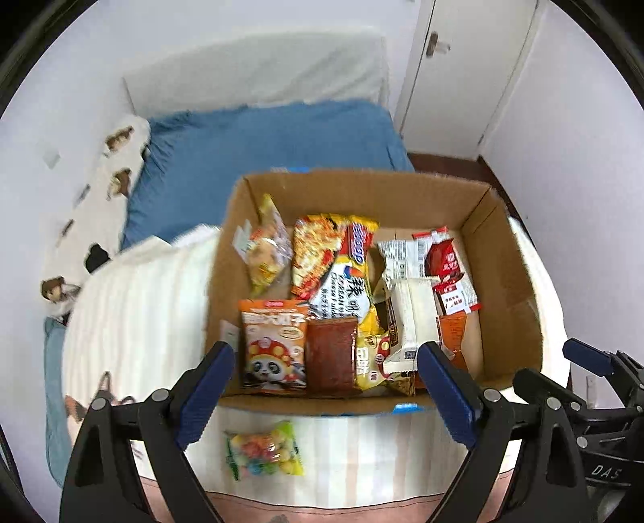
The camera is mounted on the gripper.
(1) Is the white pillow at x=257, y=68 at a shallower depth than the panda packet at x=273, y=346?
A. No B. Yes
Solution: A.
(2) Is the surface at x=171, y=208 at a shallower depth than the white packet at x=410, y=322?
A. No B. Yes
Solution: A.
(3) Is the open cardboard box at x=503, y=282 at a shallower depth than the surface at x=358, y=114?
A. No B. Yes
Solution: B.
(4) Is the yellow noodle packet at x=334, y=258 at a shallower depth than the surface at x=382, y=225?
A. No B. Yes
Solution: B.
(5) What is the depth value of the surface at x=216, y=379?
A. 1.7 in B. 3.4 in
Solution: B.
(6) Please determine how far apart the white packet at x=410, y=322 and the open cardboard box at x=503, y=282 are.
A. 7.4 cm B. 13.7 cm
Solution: B.
